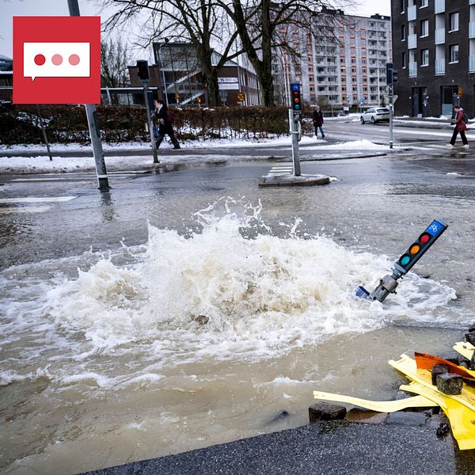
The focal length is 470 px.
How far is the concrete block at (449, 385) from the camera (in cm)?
242.6
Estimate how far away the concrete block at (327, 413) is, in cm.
241.8
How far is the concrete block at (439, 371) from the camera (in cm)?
258.8
